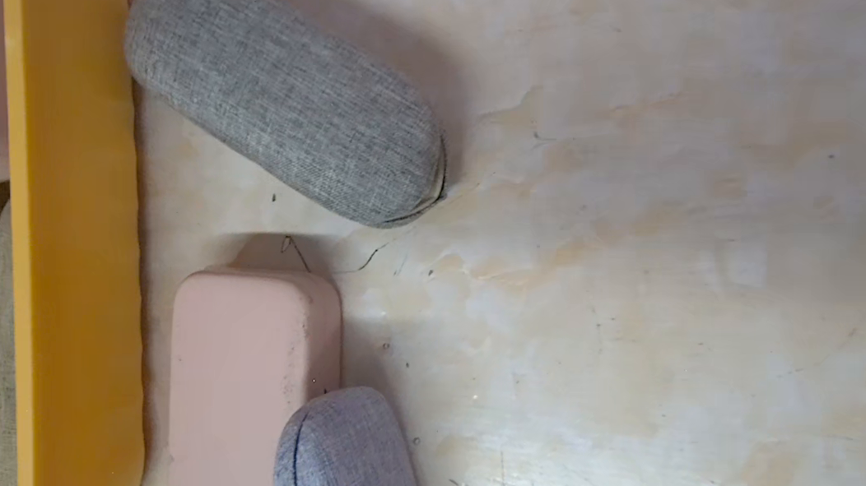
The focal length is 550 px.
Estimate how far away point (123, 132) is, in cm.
26.3
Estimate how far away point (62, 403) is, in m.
0.224
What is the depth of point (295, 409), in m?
0.223
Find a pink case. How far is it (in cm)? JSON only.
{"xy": [255, 328], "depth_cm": 22.9}
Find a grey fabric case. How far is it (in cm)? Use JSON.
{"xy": [272, 85], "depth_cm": 21.8}
